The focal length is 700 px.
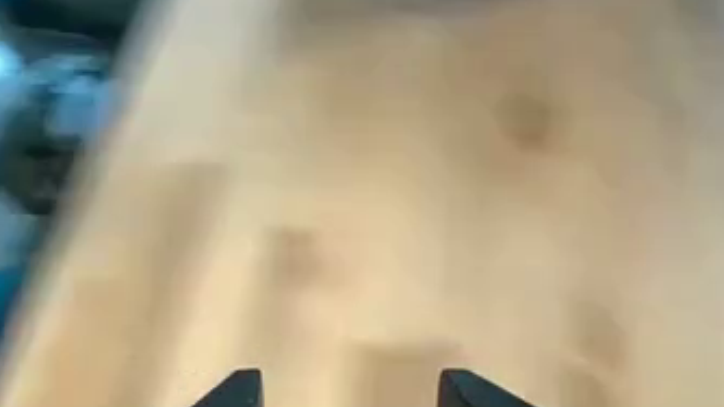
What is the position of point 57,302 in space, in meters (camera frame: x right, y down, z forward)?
(-0.154, 0.050, 0.339)

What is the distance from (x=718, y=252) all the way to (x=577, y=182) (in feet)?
0.186

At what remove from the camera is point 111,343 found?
0.306m

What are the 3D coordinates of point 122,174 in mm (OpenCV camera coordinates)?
(-136, -17, 391)

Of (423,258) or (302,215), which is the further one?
(302,215)

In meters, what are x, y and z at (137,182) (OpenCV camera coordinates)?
(-0.124, -0.011, 0.381)

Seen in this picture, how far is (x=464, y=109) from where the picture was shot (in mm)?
328

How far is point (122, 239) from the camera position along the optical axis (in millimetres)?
353

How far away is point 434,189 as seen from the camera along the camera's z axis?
301 mm

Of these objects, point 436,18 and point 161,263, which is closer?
point 161,263

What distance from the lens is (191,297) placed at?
30.9 centimetres

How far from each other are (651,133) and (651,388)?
108mm

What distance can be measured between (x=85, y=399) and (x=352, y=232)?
0.137 meters

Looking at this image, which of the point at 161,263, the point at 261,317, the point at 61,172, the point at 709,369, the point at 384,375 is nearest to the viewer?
the point at 709,369

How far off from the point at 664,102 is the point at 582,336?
108mm

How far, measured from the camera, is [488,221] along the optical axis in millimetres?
280

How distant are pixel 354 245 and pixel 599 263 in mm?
96

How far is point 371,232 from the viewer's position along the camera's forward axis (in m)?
0.298

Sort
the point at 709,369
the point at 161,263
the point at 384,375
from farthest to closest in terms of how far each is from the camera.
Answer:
1. the point at 161,263
2. the point at 384,375
3. the point at 709,369

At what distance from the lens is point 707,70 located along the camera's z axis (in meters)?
0.293

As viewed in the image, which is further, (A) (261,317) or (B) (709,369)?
(A) (261,317)

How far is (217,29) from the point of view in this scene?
1.508 feet

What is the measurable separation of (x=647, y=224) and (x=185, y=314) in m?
0.188
